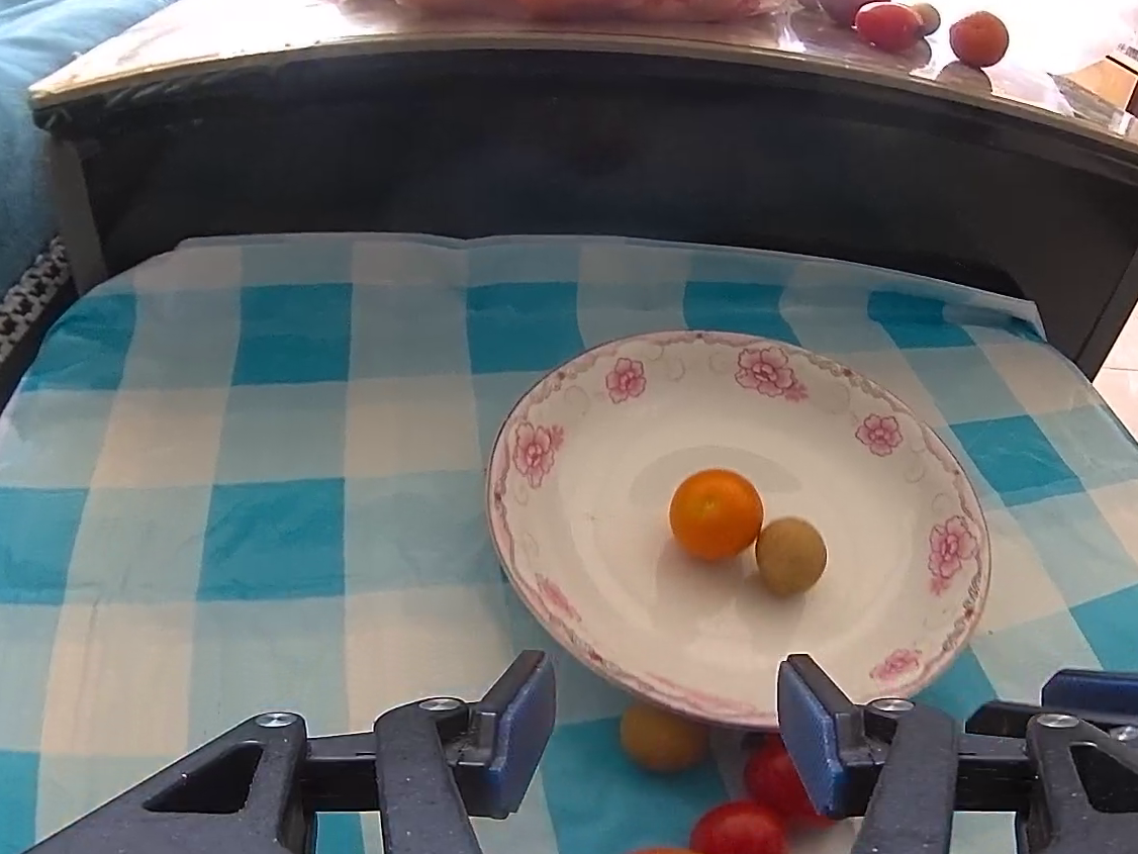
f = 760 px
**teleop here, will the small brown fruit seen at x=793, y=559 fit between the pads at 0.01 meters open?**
No.

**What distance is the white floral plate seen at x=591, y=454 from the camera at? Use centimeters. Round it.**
Approximately 29 centimeters.

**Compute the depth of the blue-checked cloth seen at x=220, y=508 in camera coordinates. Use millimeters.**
Approximately 252 millimeters.

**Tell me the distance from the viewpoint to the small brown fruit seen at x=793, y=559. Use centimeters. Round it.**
Approximately 26 centimeters.

